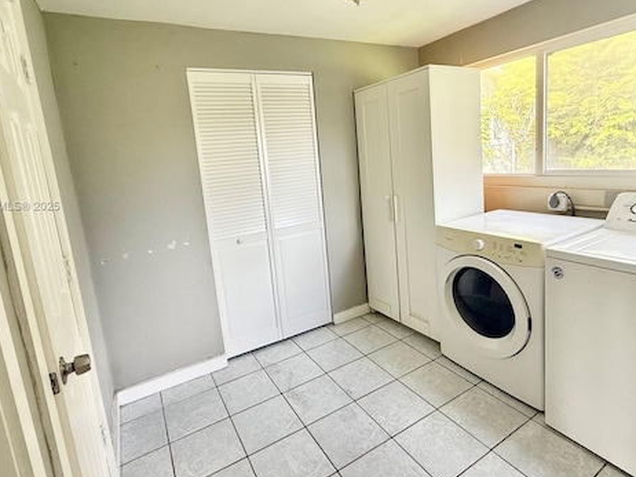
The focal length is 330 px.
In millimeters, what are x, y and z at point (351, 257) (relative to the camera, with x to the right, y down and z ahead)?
(294, 141, 2891)

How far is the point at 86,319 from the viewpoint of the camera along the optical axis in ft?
5.04

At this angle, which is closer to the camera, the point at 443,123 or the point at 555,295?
the point at 555,295

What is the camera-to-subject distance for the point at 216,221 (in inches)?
91.0

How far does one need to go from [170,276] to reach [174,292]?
0.38 feet

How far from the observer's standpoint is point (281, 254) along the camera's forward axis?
259 centimetres

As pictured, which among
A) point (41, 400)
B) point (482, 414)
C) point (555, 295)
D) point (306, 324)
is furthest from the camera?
point (306, 324)

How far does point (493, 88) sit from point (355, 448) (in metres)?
2.56

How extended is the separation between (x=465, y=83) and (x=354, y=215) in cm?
128

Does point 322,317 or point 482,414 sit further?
point 322,317

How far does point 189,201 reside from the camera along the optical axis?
2.19m

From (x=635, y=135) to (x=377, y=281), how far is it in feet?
6.28

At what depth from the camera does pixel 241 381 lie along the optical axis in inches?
91.5

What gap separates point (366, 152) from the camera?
2.62 meters

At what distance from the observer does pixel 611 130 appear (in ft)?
6.17

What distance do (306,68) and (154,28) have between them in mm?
1017

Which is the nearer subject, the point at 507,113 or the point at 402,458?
the point at 402,458

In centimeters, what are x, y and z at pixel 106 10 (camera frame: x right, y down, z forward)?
(-115, -125, 173)

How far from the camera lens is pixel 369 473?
1612 millimetres

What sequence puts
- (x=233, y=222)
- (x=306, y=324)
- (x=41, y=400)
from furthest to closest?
(x=306, y=324) > (x=233, y=222) > (x=41, y=400)

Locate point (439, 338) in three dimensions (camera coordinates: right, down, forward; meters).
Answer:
(0.85, 0.68, 2.39)

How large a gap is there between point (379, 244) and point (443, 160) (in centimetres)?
89

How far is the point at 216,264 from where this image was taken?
2369mm
